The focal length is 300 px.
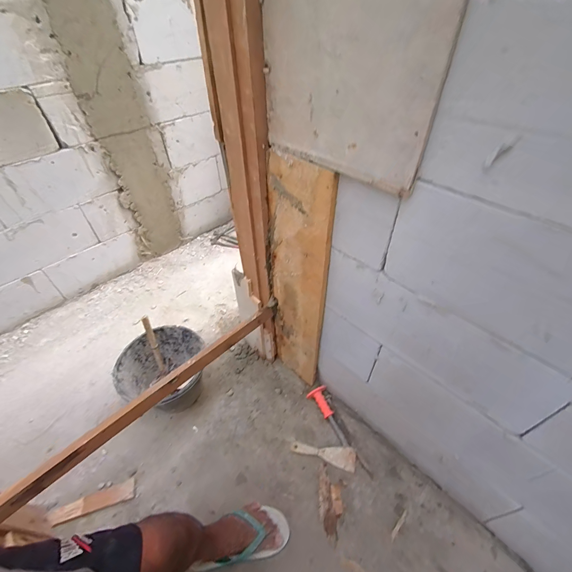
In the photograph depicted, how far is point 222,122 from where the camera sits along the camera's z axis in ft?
2.02

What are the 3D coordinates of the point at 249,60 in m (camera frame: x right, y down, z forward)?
(-0.064, -0.395, 0.517)

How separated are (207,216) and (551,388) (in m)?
1.60

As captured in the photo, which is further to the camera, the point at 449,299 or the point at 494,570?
the point at 494,570

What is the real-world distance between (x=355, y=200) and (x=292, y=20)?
0.30 metres

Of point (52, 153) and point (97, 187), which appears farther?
point (97, 187)

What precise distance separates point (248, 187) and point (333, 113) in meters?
0.28

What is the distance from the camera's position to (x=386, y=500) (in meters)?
0.86

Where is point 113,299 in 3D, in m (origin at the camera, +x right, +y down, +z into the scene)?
(-0.808, 0.063, 1.384)

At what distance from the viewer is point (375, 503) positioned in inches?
33.89

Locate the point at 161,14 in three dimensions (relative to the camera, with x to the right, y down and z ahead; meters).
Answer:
(-0.461, -1.005, 1.096)

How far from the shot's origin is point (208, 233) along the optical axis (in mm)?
1765

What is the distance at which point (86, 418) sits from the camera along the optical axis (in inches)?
39.78

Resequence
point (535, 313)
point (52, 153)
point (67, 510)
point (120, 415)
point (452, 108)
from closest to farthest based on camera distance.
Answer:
point (452, 108)
point (535, 313)
point (120, 415)
point (67, 510)
point (52, 153)

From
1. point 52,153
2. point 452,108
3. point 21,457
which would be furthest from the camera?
point 52,153

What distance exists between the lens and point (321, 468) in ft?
2.98

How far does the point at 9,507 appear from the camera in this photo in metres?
0.57

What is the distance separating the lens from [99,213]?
1287 mm

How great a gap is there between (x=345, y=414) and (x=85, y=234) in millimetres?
1292

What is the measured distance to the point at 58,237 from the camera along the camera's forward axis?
1.22 m

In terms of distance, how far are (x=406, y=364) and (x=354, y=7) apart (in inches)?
25.95

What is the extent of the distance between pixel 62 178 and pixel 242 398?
3.559 ft

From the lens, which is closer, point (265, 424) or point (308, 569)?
point (308, 569)
